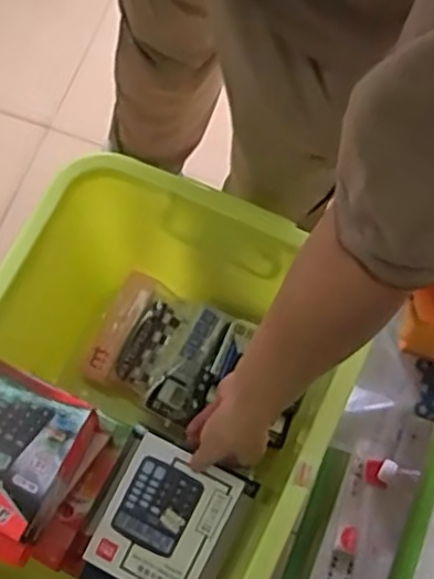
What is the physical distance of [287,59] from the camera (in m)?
0.653

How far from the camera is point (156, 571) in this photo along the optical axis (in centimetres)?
71.3

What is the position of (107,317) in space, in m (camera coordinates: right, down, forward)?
(-0.149, 0.039, 0.951)

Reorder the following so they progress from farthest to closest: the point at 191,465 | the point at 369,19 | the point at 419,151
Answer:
the point at 191,465 > the point at 369,19 > the point at 419,151

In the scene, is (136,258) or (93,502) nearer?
(93,502)

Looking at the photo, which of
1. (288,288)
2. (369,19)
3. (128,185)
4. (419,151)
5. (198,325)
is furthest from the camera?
(198,325)

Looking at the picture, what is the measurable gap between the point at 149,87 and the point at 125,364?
1.406 feet

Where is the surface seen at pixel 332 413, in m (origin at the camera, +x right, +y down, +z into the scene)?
(0.111, 0.120, 0.678)

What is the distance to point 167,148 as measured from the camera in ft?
4.028

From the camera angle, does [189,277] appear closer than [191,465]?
No

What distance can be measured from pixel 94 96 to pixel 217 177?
1.445ft

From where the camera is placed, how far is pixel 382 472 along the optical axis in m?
1.095

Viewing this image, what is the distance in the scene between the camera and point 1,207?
4.851 ft

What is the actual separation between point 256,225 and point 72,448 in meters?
0.305

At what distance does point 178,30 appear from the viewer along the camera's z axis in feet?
2.994

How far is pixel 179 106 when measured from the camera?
1.094m

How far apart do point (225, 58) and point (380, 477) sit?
2.272ft

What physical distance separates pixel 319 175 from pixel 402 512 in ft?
1.996

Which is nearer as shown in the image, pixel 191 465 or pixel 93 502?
pixel 191 465

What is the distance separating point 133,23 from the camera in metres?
0.951

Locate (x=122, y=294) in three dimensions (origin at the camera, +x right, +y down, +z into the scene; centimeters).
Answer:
(-12.9, 0.7, 95.0)

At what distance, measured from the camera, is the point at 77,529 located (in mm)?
780

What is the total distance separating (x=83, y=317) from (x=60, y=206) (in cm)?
24.4
